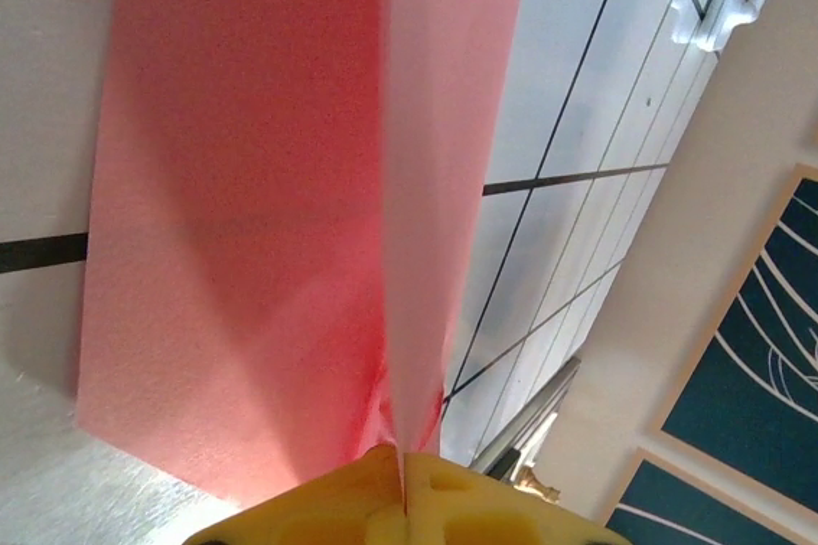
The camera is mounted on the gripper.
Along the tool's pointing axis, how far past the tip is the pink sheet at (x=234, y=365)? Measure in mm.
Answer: 20 millimeters more.
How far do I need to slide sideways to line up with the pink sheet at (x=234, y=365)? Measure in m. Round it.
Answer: Something like 0.03 meters left.
